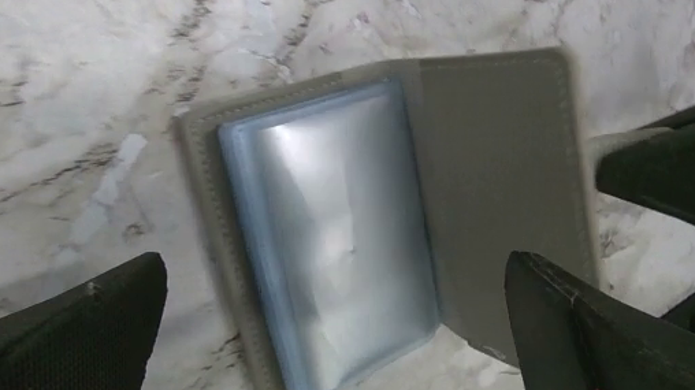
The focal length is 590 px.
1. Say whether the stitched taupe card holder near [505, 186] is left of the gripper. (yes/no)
no
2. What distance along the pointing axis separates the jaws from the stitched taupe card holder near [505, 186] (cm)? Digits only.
3.2
